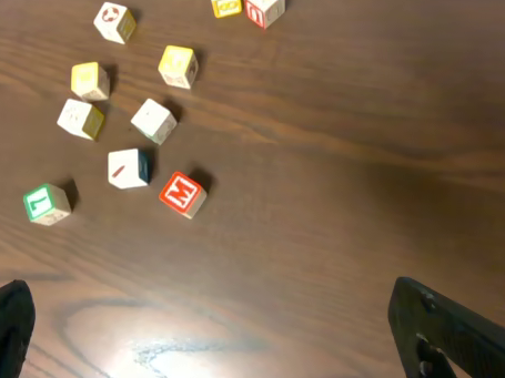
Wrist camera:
Hey, quick one: is the lone white block at pixel (115, 22) or the red-stroke block at pixel (130, 166) closer to the gripper's fingertips? Answer: red-stroke block
Please say which is farther from the gripper's fingertips: the red-faced block at pixel (183, 194) or the green-faced block at pixel (48, 203). Answer: green-faced block
